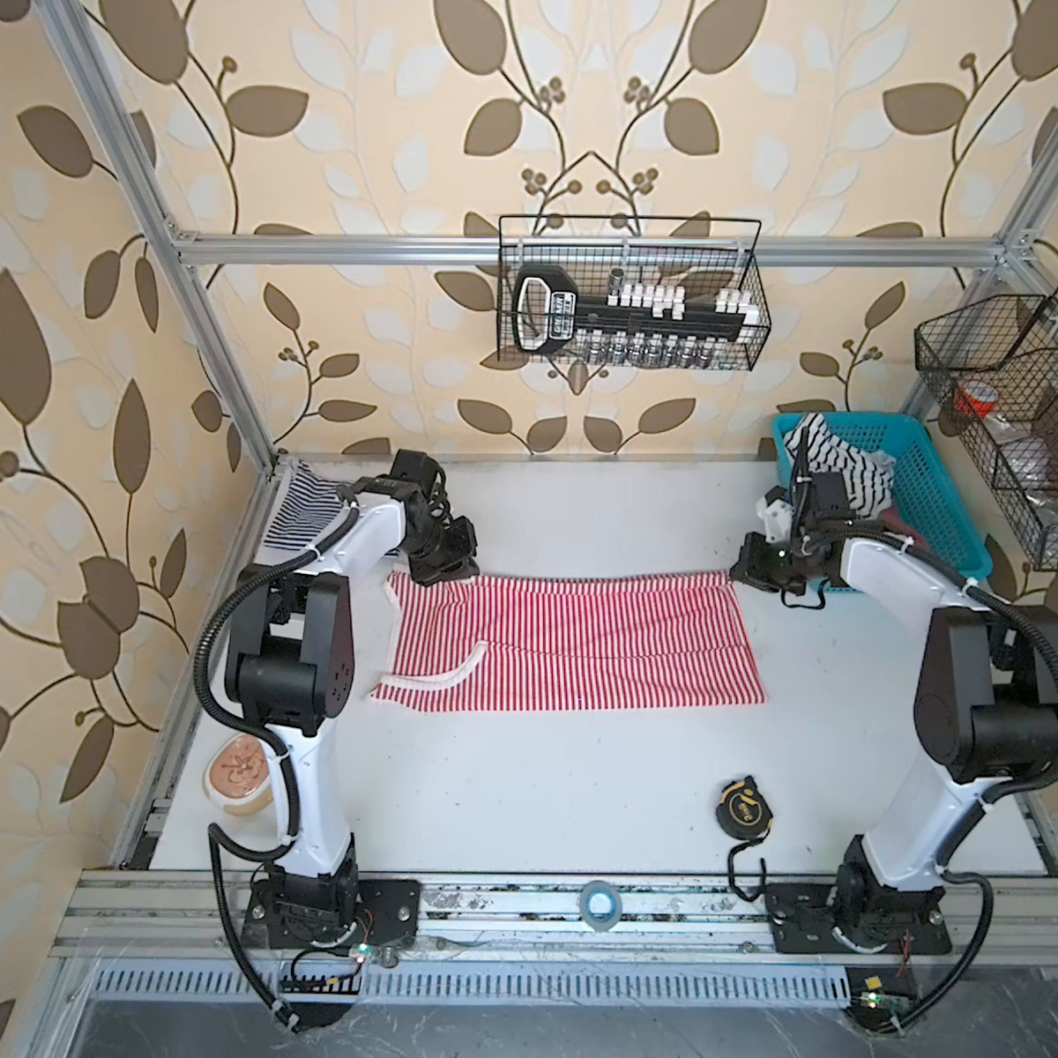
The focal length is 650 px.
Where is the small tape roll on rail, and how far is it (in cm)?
(601, 905), 76.6 cm
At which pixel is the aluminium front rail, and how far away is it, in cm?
(107, 918), 76.5 cm
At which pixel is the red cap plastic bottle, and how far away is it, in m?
(1017, 443), 0.715 m
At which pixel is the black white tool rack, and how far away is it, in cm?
(628, 323), 85.1 cm
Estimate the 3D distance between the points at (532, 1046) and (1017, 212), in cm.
119.7
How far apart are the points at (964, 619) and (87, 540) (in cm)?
93.0
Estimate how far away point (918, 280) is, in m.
0.991
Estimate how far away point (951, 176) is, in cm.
87.2
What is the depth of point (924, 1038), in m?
0.687
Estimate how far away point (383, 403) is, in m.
1.169
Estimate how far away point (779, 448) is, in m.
1.118
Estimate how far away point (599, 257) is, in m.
0.924
